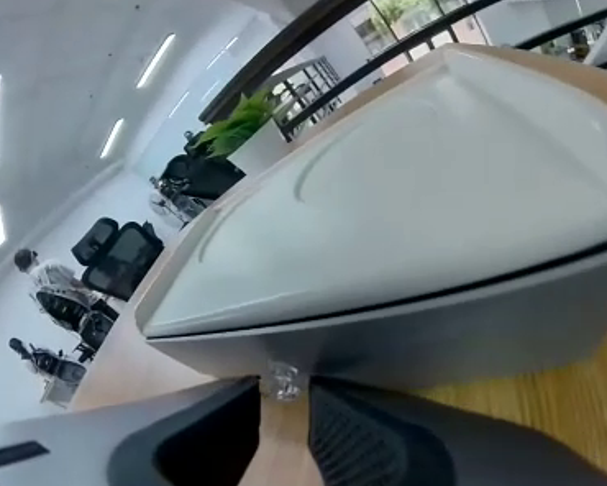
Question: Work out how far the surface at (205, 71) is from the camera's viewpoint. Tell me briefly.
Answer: Roughly 4.34 meters from the viewpoint.

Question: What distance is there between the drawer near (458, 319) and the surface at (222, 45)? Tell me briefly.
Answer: Roughly 5.85 meters in a straight line.

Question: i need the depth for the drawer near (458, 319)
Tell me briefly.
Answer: 0.05 meters.

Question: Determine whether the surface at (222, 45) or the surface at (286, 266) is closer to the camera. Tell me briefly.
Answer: the surface at (286, 266)

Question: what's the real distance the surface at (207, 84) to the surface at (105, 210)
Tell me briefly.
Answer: Straight line: 3.50 meters.

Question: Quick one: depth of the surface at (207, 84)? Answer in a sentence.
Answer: I'd say 4.48 meters.

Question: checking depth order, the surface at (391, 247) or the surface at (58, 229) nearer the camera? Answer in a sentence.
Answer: The surface at (391, 247) is closer.

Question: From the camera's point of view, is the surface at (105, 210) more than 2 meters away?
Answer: Yes

